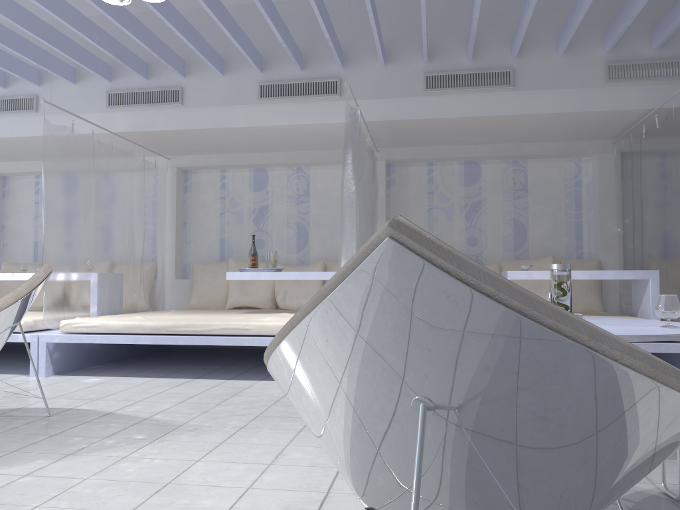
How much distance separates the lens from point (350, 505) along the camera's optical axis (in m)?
1.75

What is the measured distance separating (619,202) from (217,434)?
168 inches

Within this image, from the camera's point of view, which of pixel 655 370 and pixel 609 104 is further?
pixel 609 104

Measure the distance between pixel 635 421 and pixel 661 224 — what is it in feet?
13.3

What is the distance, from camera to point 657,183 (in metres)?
4.44

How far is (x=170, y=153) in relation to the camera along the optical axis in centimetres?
607

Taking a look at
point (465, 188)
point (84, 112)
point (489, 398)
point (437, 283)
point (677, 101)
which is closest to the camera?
point (437, 283)

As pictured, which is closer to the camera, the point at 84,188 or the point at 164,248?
the point at 84,188

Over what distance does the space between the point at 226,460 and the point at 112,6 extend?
10.6 feet

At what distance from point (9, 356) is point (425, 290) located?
18.0 ft

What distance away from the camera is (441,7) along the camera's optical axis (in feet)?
15.8

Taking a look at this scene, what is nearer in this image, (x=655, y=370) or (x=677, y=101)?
(x=655, y=370)

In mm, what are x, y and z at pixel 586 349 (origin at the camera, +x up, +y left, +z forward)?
(-132, -344, 822)

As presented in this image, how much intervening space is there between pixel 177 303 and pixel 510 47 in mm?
4003

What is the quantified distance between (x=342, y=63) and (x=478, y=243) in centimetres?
223

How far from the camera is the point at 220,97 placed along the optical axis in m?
5.10

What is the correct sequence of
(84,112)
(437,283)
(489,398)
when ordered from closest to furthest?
(437,283) < (489,398) < (84,112)

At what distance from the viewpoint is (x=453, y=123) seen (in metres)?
4.94

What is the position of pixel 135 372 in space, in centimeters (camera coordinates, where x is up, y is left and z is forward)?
(-87, 152, 437)

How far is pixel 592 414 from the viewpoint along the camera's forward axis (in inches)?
34.4

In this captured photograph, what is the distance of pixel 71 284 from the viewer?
177 inches

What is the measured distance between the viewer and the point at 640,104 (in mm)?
4549

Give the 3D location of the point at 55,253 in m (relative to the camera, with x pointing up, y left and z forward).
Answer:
(0.01, 2.10, 4.35)
